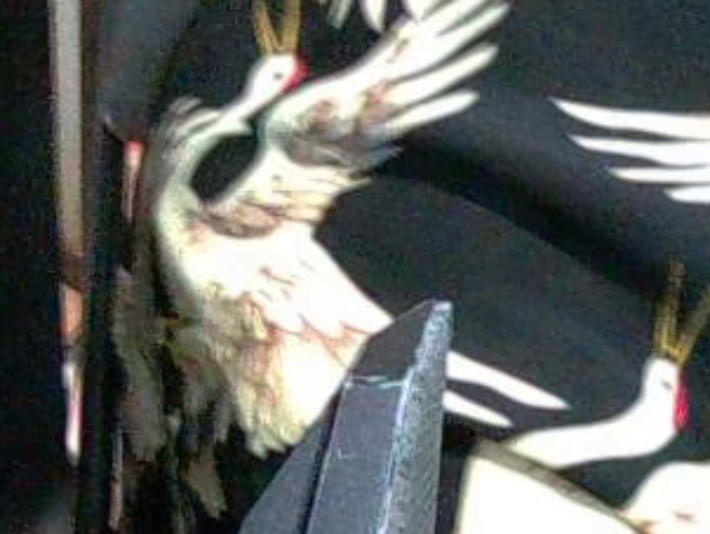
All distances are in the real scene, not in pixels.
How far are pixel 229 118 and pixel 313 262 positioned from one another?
0.053m

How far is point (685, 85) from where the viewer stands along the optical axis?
228 millimetres

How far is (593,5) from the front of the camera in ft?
0.761

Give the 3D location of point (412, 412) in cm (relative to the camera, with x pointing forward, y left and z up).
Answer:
(8.9, -0.5, -1.3)

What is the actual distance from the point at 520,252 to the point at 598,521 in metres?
0.063

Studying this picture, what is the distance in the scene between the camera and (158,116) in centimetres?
31.3

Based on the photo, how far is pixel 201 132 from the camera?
0.269 m

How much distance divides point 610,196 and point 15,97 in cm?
21.9

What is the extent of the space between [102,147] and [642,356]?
1.075 feet

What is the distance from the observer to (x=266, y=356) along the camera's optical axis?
231mm

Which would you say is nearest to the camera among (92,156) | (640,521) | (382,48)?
(640,521)

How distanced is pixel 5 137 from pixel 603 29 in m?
0.216

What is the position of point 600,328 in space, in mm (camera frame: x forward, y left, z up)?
(217, -56, -14)

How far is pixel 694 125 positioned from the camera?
0.227 metres

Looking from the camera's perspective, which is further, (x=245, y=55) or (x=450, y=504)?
(x=245, y=55)

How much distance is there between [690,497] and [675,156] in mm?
80

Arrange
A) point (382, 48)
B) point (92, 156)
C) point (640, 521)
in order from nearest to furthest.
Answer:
point (640, 521) < point (382, 48) < point (92, 156)

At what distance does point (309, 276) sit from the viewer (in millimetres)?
236

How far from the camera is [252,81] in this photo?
26.9cm

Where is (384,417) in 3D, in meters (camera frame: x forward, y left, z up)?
(0.086, -0.003, -0.013)

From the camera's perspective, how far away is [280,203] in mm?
247

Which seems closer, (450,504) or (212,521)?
(450,504)
